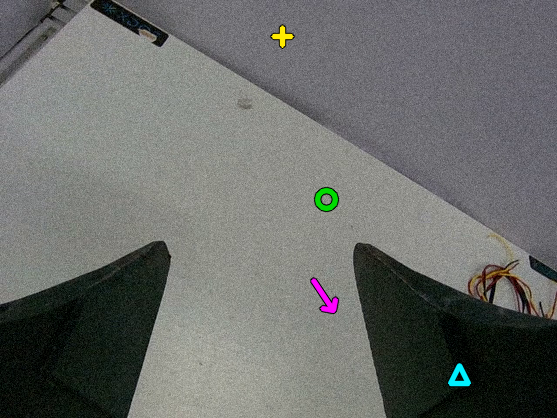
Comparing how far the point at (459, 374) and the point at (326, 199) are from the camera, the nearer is the point at (459, 374).
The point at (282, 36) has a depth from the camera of 51 centimeters.
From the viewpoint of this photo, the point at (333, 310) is 49 centimeters away.
